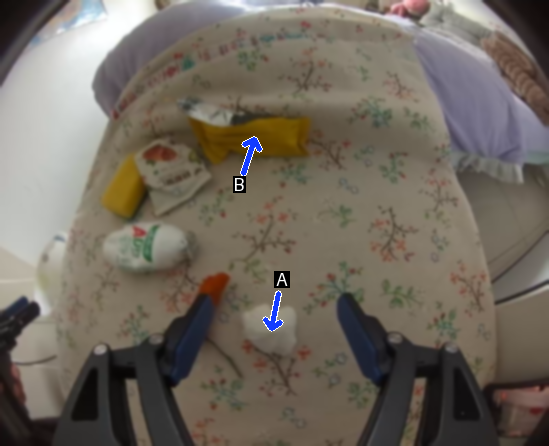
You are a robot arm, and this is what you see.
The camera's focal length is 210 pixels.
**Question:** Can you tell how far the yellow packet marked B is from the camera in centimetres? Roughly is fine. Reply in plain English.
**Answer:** From the look of it, the yellow packet marked B is 19 cm from the camera.

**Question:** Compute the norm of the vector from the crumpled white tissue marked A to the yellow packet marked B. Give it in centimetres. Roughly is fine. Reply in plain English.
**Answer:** The Euclidean distance from the crumpled white tissue marked A to the yellow packet marked B measures 17 cm.

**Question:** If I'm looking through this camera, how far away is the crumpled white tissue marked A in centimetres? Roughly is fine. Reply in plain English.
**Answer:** The crumpled white tissue marked A is at a depth of 14 cm.

